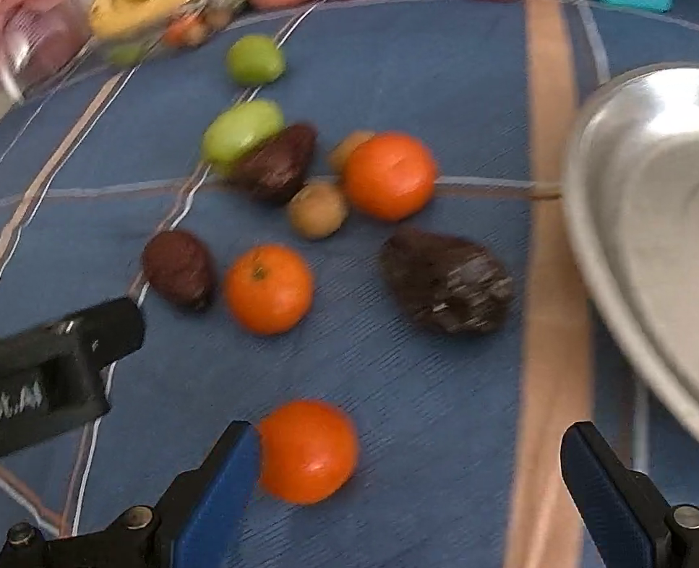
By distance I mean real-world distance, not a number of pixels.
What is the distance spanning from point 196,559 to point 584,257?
139mm

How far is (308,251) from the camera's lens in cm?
20.5

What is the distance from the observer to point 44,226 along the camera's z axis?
0.300 metres

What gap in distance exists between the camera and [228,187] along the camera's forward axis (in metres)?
0.246

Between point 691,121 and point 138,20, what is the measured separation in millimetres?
479

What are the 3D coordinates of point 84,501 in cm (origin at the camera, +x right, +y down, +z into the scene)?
(-13.3, 10.1, 16.9)

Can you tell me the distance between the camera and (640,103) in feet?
0.575

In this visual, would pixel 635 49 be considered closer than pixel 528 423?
No

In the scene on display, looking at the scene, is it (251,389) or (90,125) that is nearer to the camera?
(251,389)

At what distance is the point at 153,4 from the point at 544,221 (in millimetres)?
424

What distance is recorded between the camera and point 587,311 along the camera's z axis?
0.153 metres

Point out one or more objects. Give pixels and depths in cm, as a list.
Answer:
- bigger dark wrinkled fruit (447, 281): 14.4 cm

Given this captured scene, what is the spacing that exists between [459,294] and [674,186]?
133 millimetres

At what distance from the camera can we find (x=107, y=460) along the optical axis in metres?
0.177

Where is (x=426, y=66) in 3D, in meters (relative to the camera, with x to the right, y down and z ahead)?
(0.045, -0.140, 0.256)

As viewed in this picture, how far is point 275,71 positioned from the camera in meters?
0.288

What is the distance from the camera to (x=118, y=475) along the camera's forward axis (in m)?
0.171

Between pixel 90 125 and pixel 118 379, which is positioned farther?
pixel 90 125
